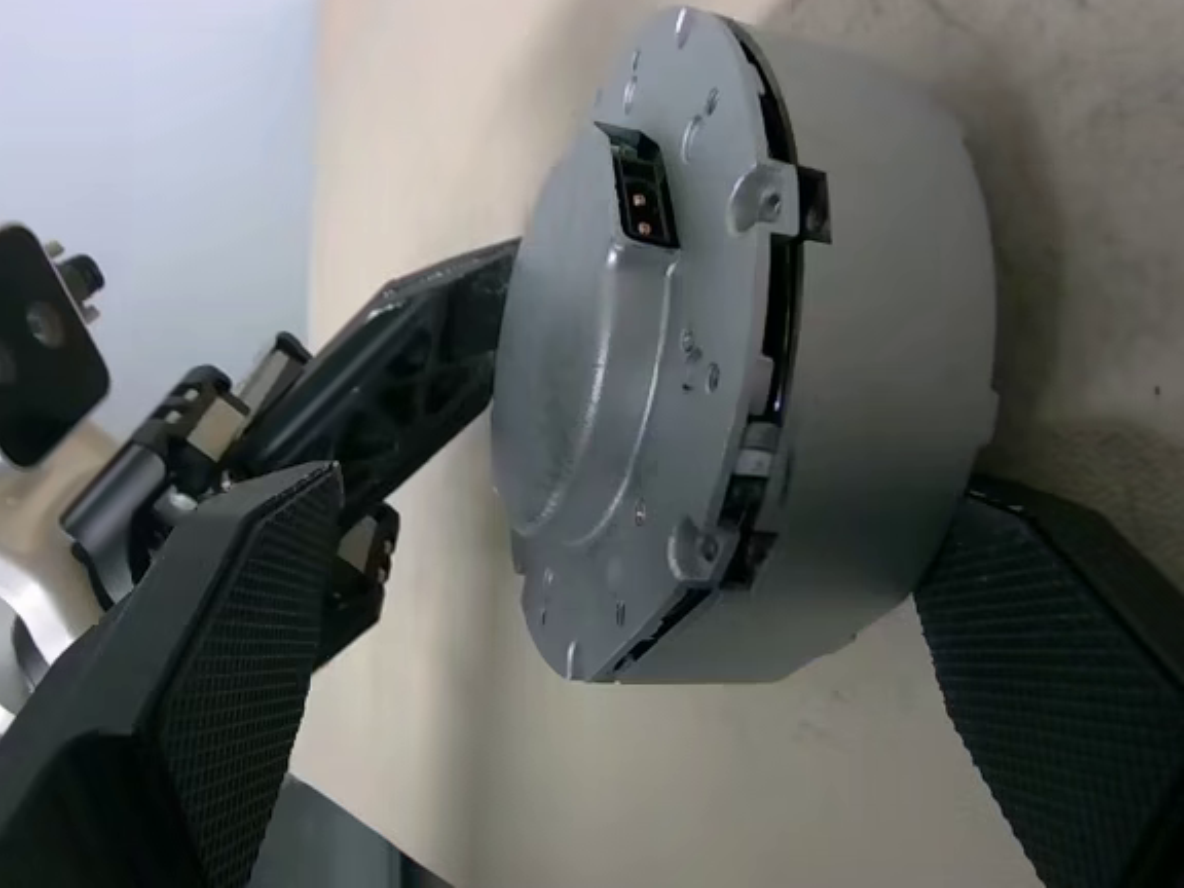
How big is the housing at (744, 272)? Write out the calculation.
True span ≈ 7.2 cm
Edges: (744, 27), (744, 681)
Apparent span = 681 - 27 = 654 px
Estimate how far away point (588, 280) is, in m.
0.096
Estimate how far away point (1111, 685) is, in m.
0.064
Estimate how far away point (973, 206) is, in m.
0.081
